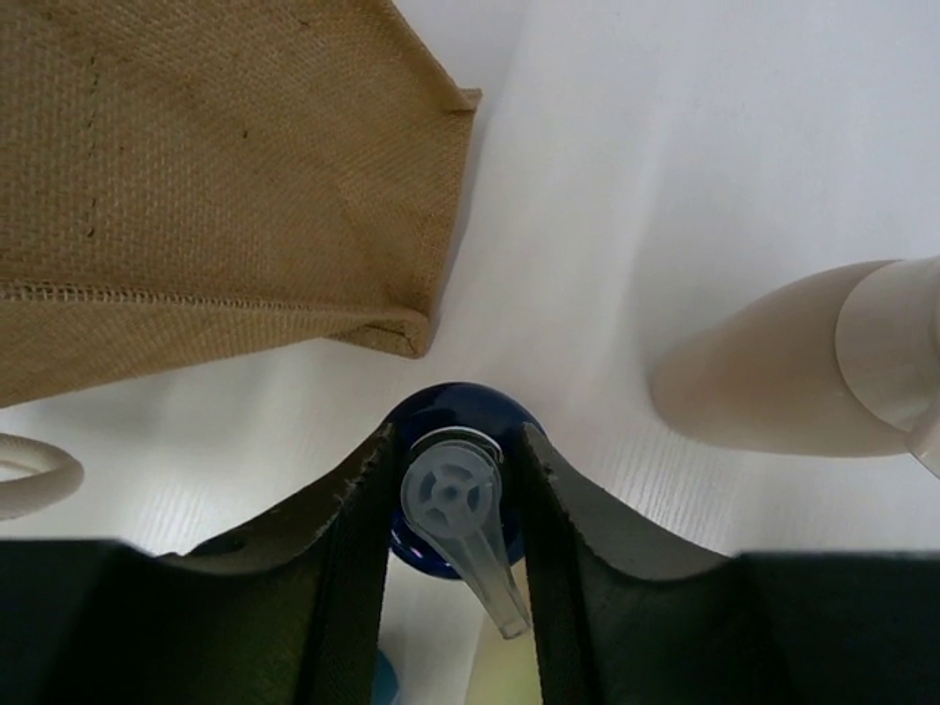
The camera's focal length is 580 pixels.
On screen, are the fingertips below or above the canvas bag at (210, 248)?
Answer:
Below.
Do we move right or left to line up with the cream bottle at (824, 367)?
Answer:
right
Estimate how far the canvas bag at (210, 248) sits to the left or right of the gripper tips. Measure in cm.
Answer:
8.0 left
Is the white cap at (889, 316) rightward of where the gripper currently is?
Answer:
Yes.
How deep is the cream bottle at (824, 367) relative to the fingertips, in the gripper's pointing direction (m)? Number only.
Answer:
0.016
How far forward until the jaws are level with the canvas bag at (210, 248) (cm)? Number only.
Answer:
6.6
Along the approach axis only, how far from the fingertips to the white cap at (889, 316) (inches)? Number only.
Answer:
0.5
